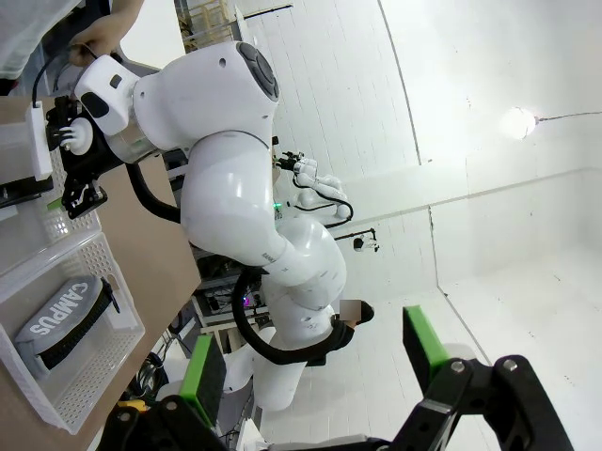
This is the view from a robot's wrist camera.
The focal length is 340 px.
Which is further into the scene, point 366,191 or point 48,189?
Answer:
Point 366,191.
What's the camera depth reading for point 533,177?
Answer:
11.5 feet.
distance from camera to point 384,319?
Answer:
11.9 feet.
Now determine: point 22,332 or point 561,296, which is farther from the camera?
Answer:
Point 561,296.
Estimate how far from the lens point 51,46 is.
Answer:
4.2 feet.
